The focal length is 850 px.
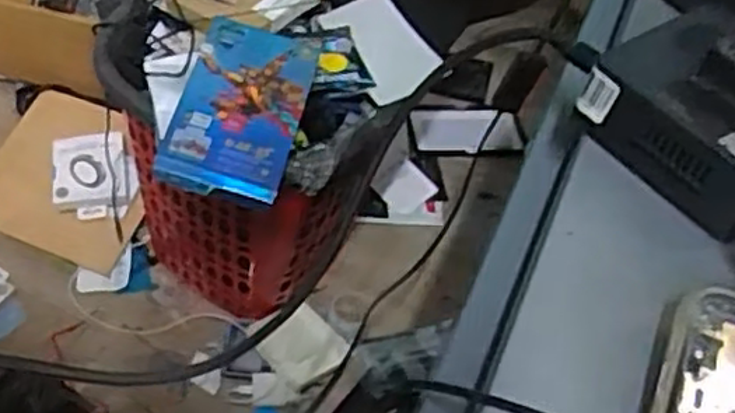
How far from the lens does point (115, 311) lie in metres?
1.103

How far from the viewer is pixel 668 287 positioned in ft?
1.063

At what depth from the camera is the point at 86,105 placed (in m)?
1.254

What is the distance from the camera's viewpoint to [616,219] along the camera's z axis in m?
0.342

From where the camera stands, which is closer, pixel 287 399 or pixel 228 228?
pixel 228 228

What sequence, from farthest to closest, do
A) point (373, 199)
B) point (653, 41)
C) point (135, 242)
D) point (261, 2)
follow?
point (373, 199), point (135, 242), point (261, 2), point (653, 41)

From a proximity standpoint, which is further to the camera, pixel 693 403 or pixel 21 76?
pixel 21 76

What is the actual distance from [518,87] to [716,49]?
0.460m

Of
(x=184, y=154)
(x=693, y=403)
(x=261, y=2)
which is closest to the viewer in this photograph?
(x=693, y=403)

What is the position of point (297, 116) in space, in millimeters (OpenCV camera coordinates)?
(-69, -86, 825)

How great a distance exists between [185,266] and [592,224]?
84.2cm

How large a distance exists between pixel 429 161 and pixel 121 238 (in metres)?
0.478

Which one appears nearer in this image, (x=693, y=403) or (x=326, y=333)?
(x=693, y=403)

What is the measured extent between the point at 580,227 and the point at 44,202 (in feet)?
3.149

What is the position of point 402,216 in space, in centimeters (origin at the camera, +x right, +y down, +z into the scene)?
(4.6, 1.5, 128.9)

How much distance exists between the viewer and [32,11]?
1.194m

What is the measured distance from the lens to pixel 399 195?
1.290m

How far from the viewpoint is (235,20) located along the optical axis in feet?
2.879

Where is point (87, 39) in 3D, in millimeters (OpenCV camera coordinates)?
(-400, -240, 1174)

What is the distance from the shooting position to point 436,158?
1.329 m

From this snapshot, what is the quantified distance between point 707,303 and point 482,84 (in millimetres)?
1119

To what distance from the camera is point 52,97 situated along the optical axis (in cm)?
125.8

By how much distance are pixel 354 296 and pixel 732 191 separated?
79.0 centimetres
